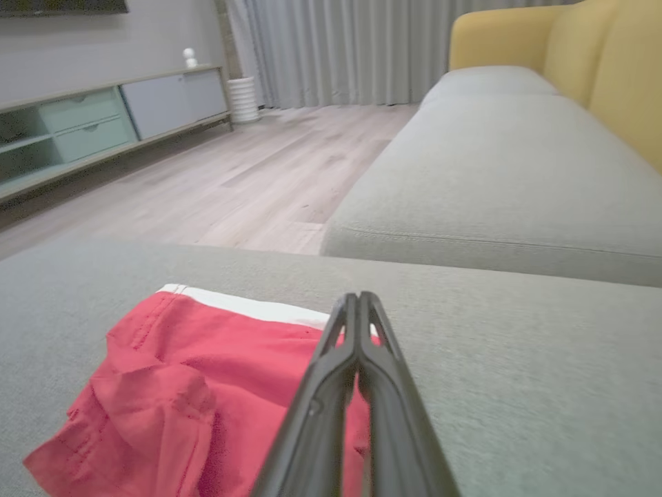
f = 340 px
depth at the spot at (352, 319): 0.090 m
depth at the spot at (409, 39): 3.131 m
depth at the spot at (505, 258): 0.435 m
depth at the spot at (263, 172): 1.930 m
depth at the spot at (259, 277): 0.348 m
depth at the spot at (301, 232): 1.257 m
